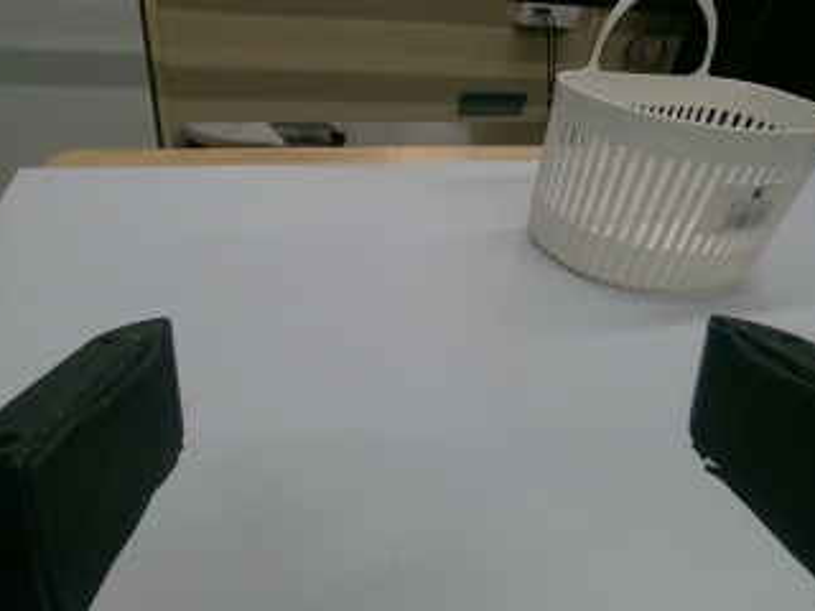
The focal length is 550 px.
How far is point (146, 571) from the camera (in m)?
0.17
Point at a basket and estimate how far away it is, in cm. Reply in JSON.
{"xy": [683, 156], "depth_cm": 27.4}
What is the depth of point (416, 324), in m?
0.28
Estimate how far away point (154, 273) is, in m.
0.30
